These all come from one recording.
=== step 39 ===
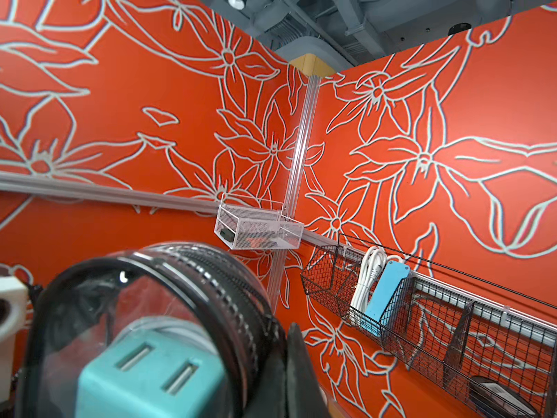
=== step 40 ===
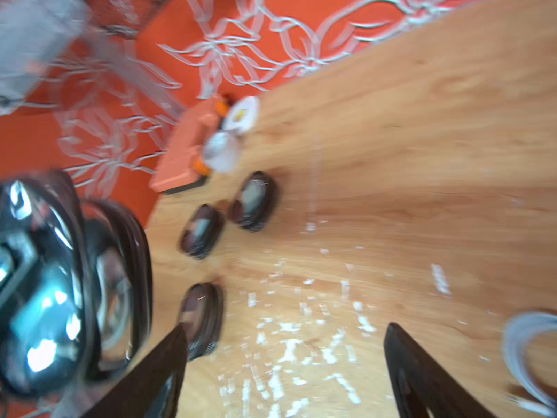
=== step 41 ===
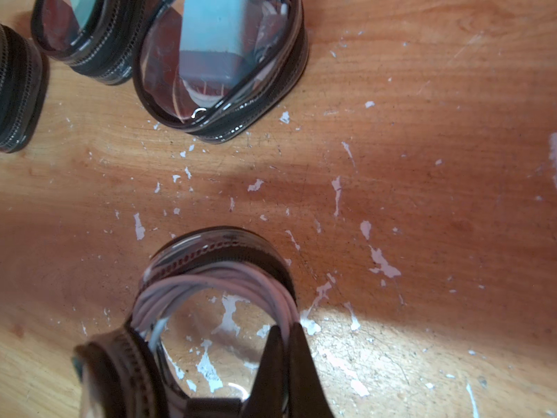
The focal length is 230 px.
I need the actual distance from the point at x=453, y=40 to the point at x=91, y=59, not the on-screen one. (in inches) 9.1
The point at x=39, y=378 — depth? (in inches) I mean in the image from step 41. 8.8
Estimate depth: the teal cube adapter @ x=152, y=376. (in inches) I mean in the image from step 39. 3.4
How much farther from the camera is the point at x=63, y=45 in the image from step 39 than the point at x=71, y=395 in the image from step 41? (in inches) 11.0
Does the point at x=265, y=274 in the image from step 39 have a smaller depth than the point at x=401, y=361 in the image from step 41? No
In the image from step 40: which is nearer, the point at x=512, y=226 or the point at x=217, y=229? point at x=512, y=226
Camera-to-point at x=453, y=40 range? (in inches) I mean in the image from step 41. 4.6
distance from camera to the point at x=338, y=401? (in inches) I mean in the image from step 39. 27.4
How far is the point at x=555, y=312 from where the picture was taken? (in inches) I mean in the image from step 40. 7.2
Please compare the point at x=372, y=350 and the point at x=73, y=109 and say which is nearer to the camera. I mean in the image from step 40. point at x=372, y=350
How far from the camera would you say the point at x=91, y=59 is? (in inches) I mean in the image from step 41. 6.6
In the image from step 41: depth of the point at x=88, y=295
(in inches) 8.1
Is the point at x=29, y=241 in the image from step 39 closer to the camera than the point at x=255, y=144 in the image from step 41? No
